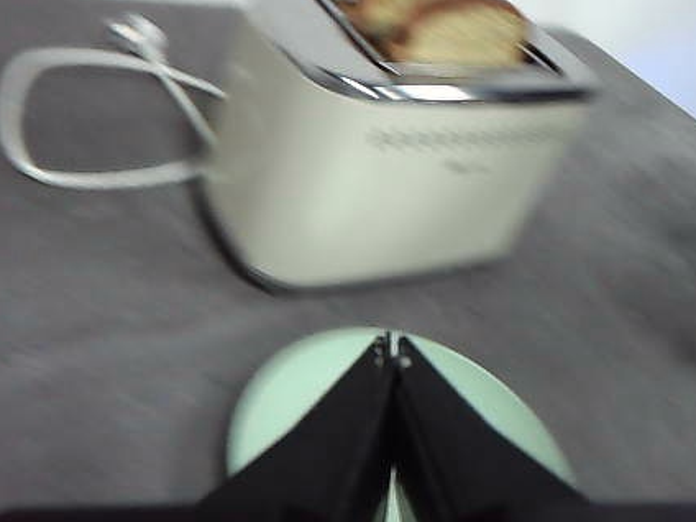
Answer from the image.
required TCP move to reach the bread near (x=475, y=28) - Right: 53 mm, up: 15 mm, forward: 363 mm.
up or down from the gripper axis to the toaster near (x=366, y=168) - Down.
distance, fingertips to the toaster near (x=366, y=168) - 326 mm.
